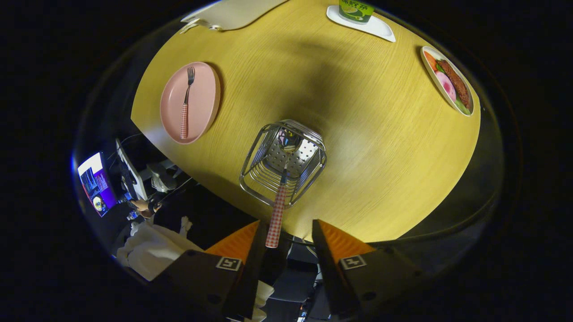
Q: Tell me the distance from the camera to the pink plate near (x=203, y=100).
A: 22.4 cm
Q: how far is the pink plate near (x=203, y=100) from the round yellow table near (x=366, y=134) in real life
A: 30.6 cm
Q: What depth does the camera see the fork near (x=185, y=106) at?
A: 23.2 cm
